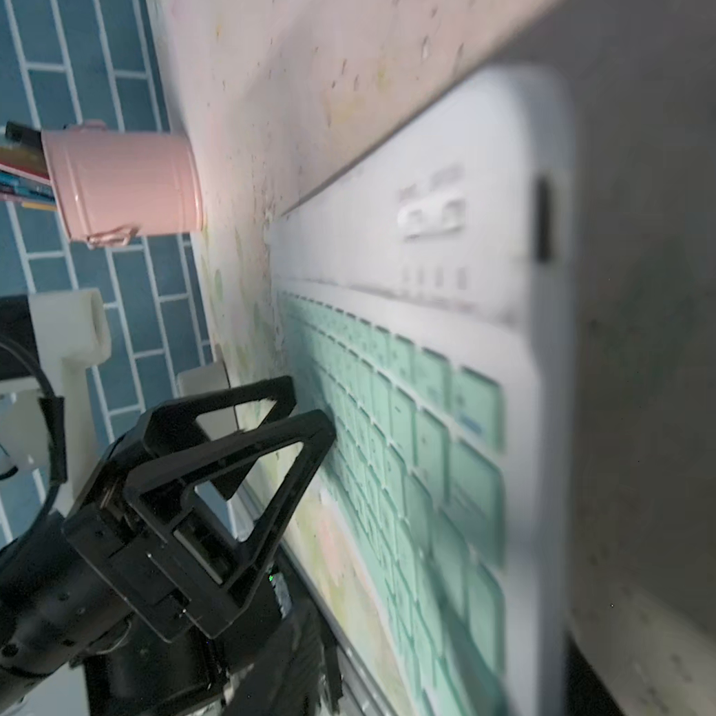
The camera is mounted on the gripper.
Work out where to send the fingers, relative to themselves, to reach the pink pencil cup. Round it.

0.25 metres left, 0.04 metres up, 0.37 metres forward

